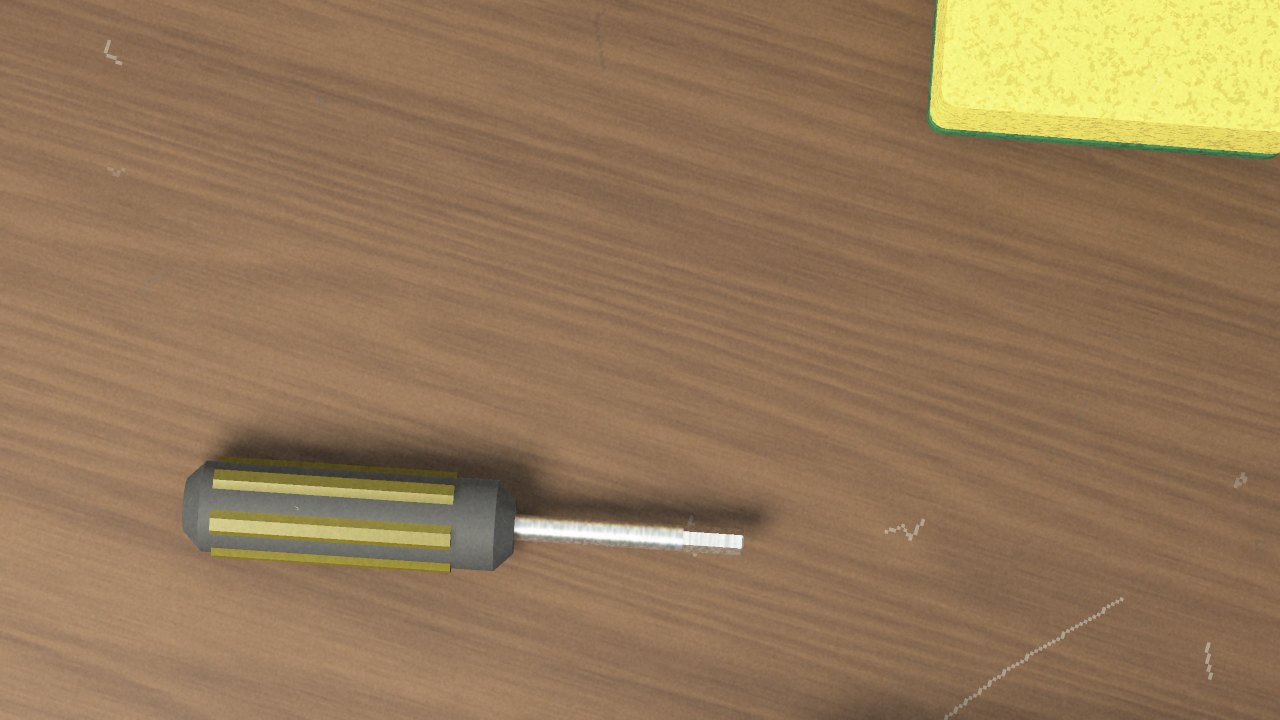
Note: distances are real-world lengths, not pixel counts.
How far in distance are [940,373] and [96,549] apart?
14.4 centimetres

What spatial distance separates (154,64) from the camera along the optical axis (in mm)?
598

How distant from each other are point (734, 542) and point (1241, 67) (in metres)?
0.11

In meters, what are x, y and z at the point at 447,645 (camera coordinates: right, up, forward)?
(-0.032, -0.048, 0.590)

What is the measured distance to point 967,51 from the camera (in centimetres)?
56.4

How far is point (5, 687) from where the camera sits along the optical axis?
590 millimetres

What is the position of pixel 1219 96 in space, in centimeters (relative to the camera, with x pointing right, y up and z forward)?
(9.2, 4.2, 56.4)

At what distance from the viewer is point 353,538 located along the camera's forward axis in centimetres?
57.6

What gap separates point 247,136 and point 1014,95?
0.13 m

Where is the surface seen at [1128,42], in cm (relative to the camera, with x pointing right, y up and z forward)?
(7.8, 5.1, 56.4)

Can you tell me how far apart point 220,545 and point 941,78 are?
14.0 centimetres

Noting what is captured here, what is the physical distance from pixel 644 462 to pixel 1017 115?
86 millimetres

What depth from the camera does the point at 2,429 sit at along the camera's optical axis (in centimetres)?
59.3

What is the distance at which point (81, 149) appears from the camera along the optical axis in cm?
59.7

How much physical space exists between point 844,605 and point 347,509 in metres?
0.09

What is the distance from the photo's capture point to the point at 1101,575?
59.1 cm

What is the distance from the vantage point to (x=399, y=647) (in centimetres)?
59.0

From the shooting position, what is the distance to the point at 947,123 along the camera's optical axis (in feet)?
1.91
